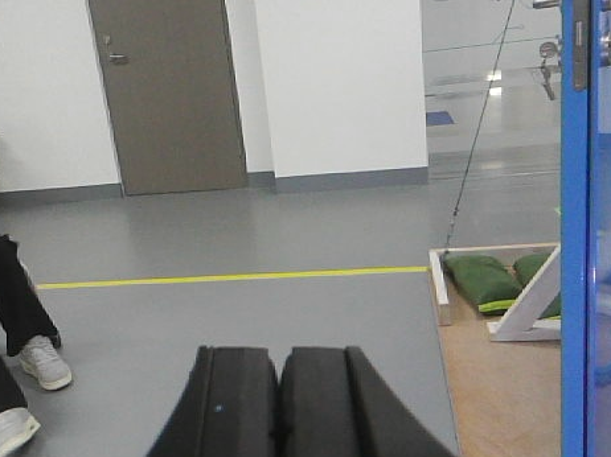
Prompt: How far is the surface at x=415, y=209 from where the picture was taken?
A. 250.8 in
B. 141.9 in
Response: B

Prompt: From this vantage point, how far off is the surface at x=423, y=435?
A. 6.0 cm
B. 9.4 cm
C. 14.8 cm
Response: B

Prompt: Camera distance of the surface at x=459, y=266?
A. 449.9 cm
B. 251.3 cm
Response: B

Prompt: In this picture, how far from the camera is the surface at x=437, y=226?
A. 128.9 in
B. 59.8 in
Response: A

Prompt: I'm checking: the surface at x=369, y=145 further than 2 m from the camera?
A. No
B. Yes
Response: B

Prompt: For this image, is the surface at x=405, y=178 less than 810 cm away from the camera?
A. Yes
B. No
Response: A

